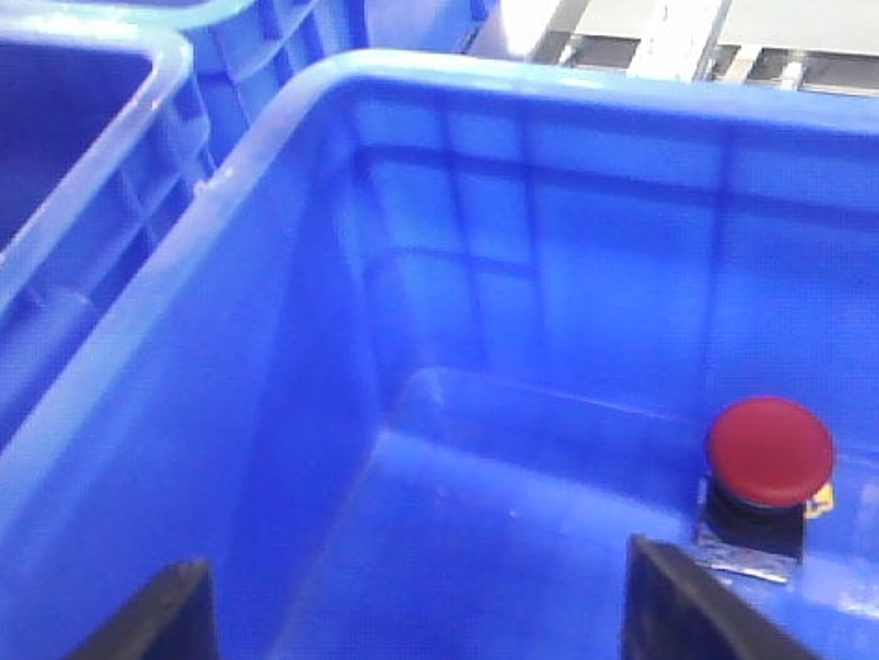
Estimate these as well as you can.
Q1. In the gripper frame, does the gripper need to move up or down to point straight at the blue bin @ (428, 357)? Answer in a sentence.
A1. To aim directly at the blue bin @ (428, 357), the end effector must shift, in its own frame, down.

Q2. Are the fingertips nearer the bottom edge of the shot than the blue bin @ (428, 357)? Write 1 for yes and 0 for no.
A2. 1.

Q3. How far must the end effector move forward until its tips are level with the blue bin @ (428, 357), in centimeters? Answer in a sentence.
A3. The gripper's remaining advance to be level with the blue bin @ (428, 357) is 27.5 centimeters.

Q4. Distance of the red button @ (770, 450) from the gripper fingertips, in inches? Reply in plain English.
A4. Straight-line range from the fingertips to the red button @ (770, 450): 7.6 inches.

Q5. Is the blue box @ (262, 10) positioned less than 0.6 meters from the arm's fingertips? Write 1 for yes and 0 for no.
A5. 1

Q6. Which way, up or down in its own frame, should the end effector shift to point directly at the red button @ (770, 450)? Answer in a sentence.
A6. To aim directly at the red button @ (770, 450), the end effector must shift, in its own frame, down.

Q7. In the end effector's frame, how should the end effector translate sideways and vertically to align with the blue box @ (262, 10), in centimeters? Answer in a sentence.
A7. Aligning the claw with the blue box @ (262, 10) in the end effector's frame takes 5.4 centimeters left and 7.7 centimeters up.

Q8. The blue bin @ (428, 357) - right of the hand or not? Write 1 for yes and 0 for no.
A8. 1

